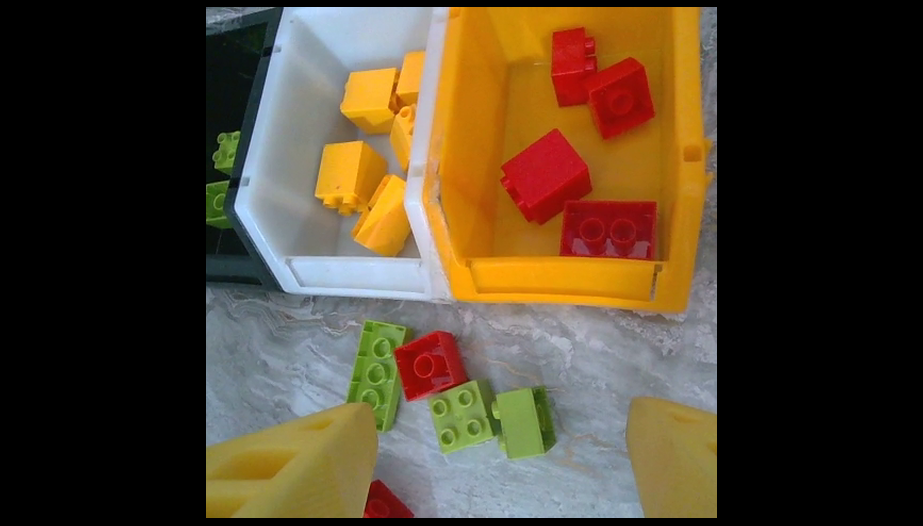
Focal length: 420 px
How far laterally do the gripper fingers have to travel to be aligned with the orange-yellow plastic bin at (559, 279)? That's 3.1 cm right.
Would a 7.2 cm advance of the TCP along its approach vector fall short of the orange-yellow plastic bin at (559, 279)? Yes.
